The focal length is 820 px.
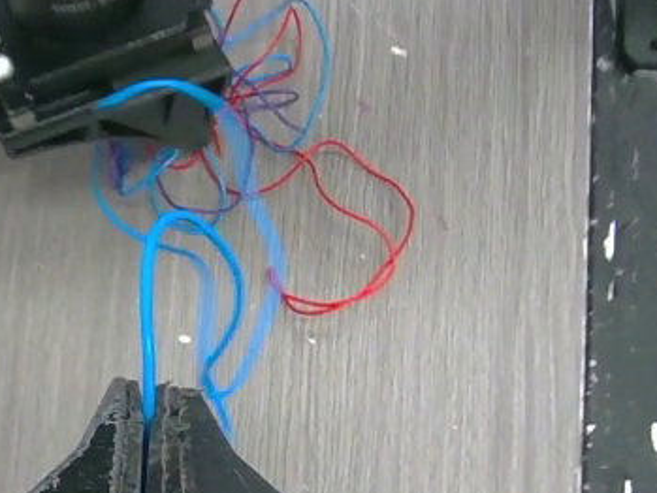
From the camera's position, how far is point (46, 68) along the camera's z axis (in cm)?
30.2

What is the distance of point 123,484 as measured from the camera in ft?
0.292

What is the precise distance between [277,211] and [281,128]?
4.5 cm

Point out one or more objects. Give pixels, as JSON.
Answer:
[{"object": "blue cable", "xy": [147, 324]}]

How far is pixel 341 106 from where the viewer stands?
17.09 inches

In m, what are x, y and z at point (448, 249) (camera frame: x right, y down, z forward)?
(0.057, 0.002, 0.419)

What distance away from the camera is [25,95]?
304 millimetres

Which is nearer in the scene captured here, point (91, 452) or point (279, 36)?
point (91, 452)

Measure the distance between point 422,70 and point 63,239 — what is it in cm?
20.5

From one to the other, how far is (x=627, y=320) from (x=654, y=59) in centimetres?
13.2

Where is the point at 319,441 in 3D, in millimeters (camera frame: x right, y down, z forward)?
(-6, 93, 390)

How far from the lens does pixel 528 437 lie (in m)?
0.399

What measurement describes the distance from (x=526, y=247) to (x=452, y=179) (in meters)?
0.049

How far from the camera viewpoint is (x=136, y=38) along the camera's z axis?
31.3 cm

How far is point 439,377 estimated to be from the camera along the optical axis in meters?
0.403

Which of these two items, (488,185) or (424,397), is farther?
(488,185)

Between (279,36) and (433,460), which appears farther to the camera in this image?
(279,36)

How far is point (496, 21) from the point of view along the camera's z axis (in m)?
0.453
